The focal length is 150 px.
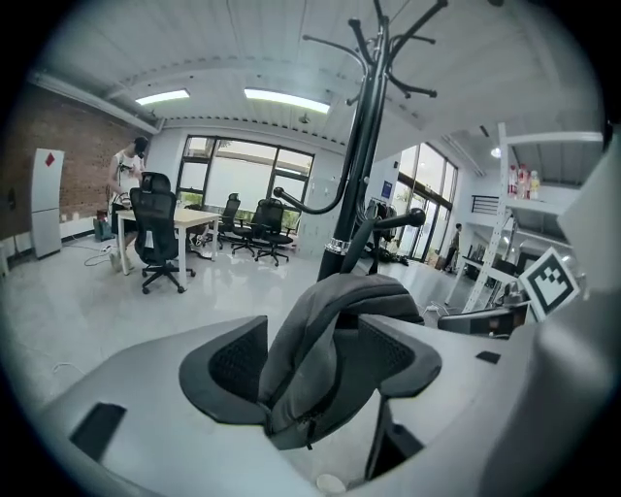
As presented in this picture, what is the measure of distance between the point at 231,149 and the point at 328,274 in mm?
4177

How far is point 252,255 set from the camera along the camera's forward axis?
8.539 feet

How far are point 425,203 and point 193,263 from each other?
20.394 ft

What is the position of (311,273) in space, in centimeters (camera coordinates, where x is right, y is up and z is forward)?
(-2.3, -44.9, 252.5)

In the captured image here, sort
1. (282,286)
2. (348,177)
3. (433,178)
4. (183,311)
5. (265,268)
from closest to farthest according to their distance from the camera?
(348,177)
(183,311)
(282,286)
(265,268)
(433,178)

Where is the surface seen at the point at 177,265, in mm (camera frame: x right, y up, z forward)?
(-1672, -220, 1405)

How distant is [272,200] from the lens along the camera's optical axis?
2742mm

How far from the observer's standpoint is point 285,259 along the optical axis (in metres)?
2.848

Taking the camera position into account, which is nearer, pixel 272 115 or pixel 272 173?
pixel 272 115

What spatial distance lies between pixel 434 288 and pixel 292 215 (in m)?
3.548

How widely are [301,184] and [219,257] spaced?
2.493 metres

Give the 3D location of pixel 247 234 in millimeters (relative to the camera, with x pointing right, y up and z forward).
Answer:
(-1261, 256, 2673)

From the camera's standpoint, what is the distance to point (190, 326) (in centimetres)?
87.6

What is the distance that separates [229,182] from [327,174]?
238.4 centimetres

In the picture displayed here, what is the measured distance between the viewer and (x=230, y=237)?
2.918 m

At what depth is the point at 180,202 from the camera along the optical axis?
2.923 meters

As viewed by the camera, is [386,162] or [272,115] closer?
[272,115]

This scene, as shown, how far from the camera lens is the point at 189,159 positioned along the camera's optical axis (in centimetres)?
273.4

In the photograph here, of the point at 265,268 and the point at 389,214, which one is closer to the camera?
the point at 265,268

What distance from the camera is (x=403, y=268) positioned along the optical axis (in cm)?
330.8

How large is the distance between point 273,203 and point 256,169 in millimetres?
1273

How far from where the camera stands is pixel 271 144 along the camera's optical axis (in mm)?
3063

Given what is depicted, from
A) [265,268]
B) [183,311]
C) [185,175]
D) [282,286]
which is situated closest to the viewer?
[183,311]
